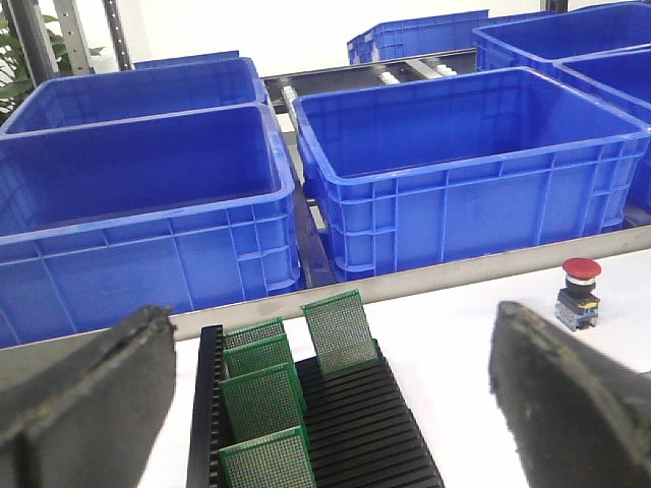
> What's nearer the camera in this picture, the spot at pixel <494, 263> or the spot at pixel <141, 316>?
The spot at pixel <141, 316>
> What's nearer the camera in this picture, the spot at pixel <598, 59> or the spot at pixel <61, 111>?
The spot at pixel <598, 59>
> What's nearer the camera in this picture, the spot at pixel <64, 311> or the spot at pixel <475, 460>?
The spot at pixel <475, 460>
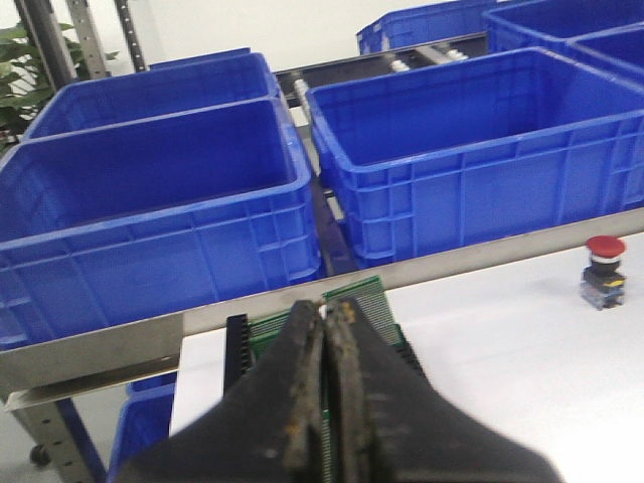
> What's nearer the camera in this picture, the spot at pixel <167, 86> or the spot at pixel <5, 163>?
The spot at pixel <5, 163>
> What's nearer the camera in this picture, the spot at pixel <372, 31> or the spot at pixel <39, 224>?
The spot at pixel <39, 224>
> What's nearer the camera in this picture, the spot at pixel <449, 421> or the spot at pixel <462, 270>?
The spot at pixel <449, 421>
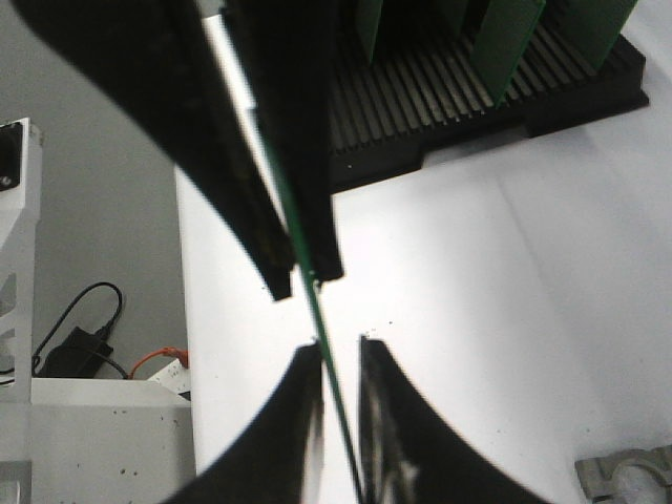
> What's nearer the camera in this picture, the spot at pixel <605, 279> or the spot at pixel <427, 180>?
The spot at pixel <605, 279>
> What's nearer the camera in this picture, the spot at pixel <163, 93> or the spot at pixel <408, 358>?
The spot at pixel <163, 93>
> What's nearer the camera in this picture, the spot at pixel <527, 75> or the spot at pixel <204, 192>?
The spot at pixel <204, 192>
